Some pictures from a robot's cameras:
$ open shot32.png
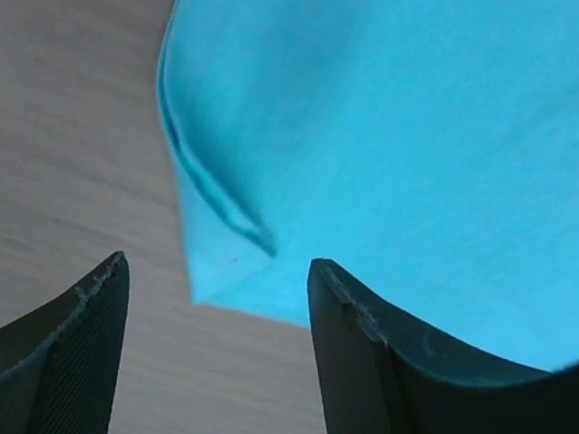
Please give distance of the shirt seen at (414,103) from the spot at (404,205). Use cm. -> 4.7 centimetres.
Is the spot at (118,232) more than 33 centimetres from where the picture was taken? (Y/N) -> N.
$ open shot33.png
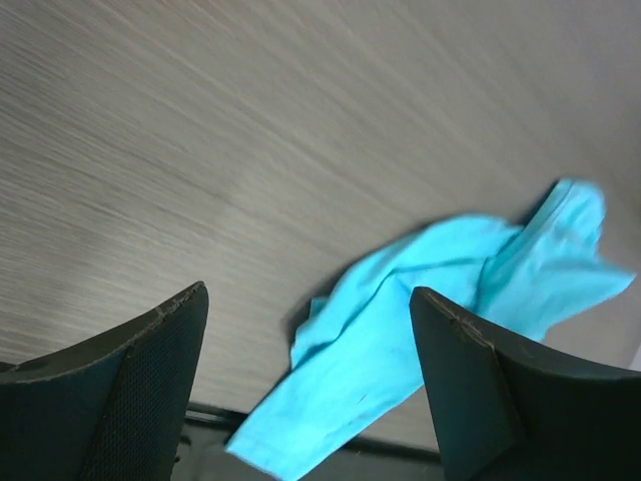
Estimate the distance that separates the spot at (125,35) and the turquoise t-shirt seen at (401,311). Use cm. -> 32.0 centimetres.
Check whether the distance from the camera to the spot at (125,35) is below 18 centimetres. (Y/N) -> N.
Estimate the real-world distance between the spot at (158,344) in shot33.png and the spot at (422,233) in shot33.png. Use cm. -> 32.4 centimetres.
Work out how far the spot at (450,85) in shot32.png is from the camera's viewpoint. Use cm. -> 22.7 centimetres.
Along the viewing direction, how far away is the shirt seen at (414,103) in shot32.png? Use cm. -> 22.8 centimetres.
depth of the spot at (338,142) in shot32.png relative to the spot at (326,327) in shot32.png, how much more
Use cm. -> 10.6 centimetres.
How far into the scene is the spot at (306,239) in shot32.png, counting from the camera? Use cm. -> 25.0 centimetres.
